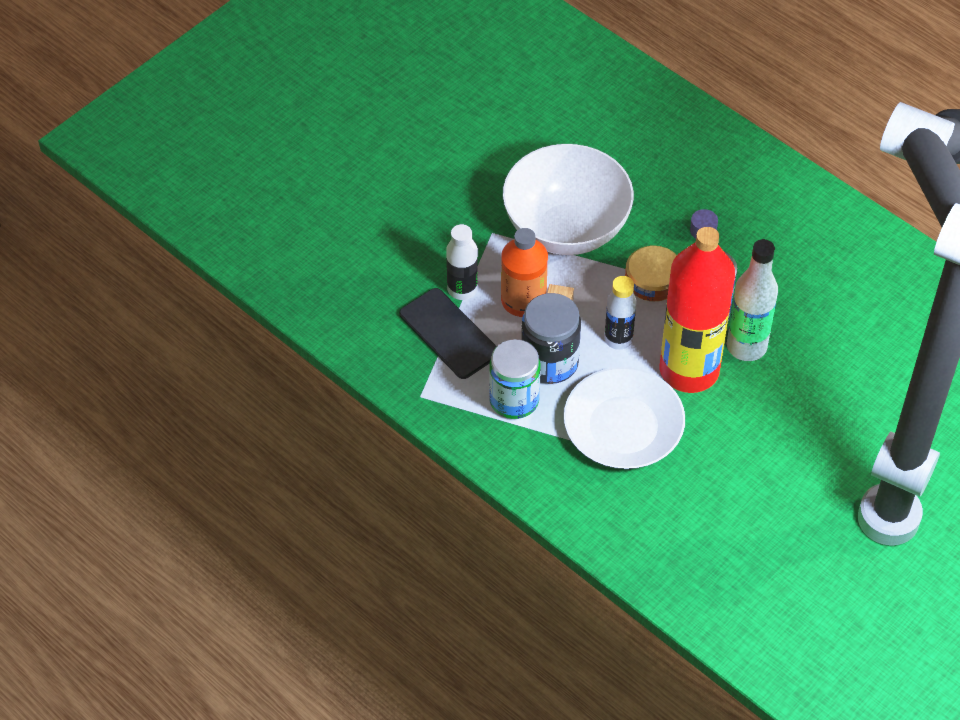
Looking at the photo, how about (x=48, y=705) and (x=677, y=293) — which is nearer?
(x=677, y=293)

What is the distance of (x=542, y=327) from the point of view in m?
2.922

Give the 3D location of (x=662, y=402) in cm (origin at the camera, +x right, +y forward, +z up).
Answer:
(26.2, 297.7, -6.1)

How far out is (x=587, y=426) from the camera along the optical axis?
2.962 metres

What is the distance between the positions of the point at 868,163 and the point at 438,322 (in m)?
1.380

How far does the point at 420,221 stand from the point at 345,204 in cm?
12.1

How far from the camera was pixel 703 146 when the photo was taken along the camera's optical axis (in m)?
3.270

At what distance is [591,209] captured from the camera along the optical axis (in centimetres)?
318.9

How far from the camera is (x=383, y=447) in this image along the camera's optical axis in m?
3.737

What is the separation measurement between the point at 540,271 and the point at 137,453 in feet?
3.463

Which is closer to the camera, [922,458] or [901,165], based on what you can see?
[922,458]

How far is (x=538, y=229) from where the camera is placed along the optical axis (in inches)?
124.74

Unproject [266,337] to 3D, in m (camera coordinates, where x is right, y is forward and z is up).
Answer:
(-0.399, 3.877, 0.042)

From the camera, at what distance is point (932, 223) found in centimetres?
402.6

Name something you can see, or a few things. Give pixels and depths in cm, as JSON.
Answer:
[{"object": "bottle", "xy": [697, 314], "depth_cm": 284.5}]

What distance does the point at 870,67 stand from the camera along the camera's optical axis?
426.1cm

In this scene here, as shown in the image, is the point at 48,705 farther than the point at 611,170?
Yes

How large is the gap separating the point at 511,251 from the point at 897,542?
2.240 ft
